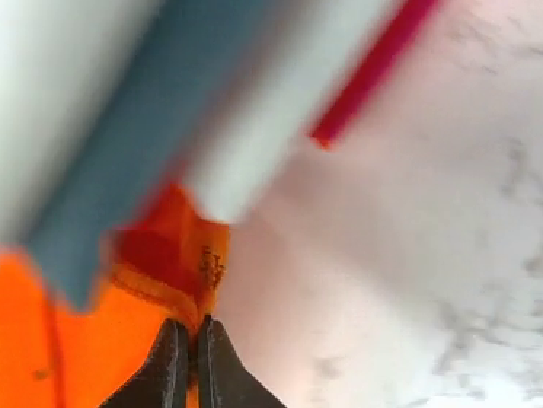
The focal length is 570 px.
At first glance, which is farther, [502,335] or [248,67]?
[502,335]

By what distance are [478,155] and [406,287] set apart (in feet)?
0.154

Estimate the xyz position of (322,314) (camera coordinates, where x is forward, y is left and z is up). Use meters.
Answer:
(0.208, -0.018, -0.040)

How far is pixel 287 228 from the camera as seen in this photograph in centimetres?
21.5

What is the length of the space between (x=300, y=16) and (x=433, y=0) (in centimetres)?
8.0

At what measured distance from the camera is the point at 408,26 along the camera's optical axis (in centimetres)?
18.2

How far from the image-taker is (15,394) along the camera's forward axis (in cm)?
21.6

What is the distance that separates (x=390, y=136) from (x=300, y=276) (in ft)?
0.192

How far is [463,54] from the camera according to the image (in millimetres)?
186

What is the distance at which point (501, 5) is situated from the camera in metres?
0.181

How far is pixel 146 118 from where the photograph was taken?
0.356ft

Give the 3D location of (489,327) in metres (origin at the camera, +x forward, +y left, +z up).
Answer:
(0.181, -0.067, -0.038)

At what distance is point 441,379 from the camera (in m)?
0.187

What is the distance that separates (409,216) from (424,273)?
0.063 feet

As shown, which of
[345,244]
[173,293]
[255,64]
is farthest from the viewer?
[345,244]

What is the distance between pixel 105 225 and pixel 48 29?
0.133ft

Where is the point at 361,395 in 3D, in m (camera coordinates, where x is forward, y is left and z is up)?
(0.200, -0.032, -0.067)

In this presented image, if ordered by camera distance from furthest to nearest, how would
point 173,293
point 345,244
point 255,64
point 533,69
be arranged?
point 345,244, point 533,69, point 173,293, point 255,64

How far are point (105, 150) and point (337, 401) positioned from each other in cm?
13.7

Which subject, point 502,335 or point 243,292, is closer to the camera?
point 502,335

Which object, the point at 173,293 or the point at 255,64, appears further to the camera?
the point at 173,293

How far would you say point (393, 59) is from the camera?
0.186m

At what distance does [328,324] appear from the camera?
206 mm
